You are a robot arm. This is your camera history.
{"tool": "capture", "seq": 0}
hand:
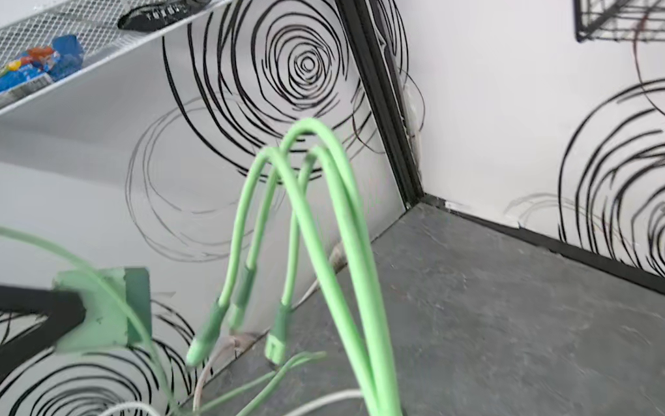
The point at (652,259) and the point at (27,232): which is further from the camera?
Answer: point at (27,232)
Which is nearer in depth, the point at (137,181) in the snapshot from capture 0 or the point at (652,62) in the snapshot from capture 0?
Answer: point at (652,62) in the snapshot from capture 0
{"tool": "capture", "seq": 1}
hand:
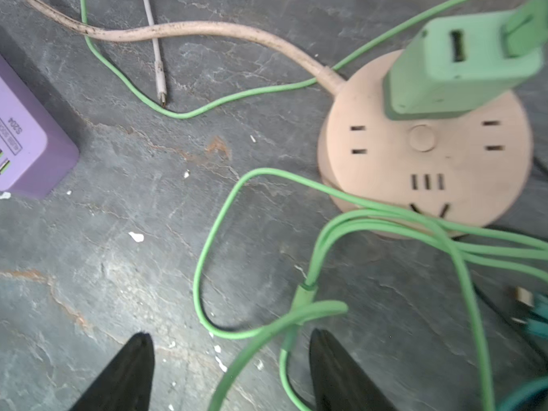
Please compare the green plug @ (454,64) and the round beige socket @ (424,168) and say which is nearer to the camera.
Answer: green plug
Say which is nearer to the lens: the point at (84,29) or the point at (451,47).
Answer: point at (451,47)
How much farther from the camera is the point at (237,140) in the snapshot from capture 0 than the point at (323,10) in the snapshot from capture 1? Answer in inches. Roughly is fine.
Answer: 16
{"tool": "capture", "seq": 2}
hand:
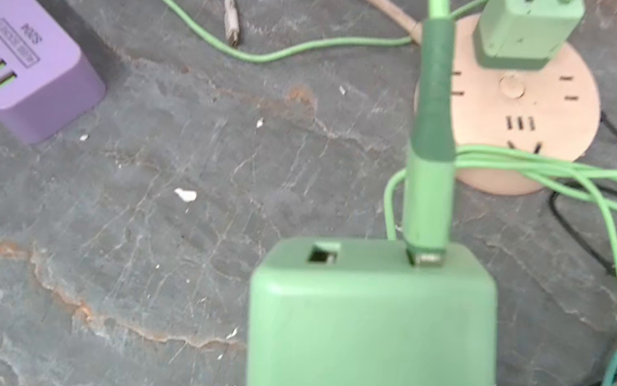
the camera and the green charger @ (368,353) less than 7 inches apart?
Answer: yep
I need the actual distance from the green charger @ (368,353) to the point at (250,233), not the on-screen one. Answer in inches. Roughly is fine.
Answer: 7
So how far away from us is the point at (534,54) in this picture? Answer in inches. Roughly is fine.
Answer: 9
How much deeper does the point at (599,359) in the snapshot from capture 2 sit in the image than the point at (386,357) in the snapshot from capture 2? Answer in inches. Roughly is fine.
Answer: 6
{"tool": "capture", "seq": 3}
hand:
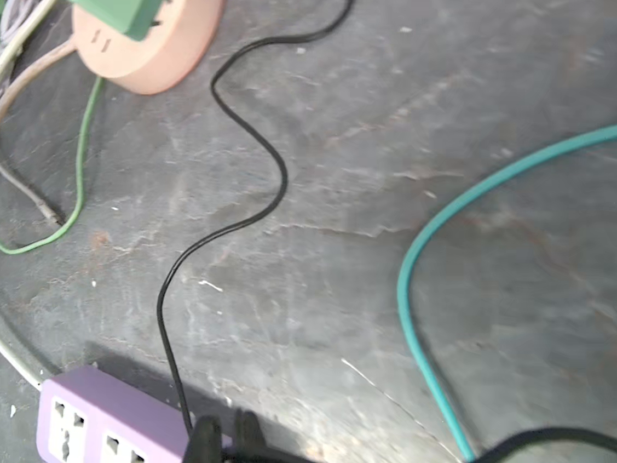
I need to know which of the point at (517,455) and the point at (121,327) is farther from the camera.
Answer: point at (121,327)
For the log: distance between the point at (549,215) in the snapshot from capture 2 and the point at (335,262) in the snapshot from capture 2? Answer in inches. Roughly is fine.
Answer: 8
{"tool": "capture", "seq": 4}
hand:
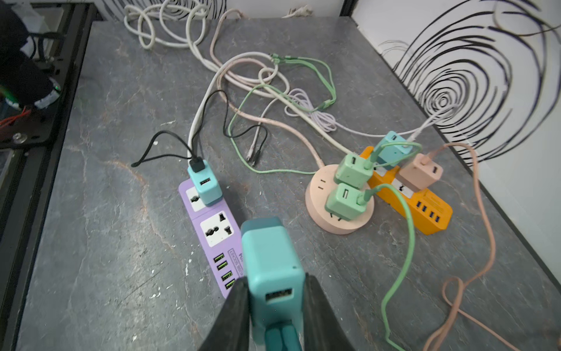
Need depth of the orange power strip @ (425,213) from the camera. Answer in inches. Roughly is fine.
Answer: 12
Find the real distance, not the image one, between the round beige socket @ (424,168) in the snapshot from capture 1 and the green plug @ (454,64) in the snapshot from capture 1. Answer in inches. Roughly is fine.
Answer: 2
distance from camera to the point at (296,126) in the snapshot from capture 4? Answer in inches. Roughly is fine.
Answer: 15
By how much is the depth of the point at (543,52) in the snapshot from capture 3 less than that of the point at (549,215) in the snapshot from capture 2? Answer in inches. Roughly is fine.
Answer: 3
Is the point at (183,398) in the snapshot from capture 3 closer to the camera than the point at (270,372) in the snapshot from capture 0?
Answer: yep
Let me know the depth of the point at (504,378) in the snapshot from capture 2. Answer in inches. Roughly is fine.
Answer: 8
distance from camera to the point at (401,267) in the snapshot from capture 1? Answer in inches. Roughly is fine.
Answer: 7
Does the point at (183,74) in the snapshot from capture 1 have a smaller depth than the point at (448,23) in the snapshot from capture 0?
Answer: yep
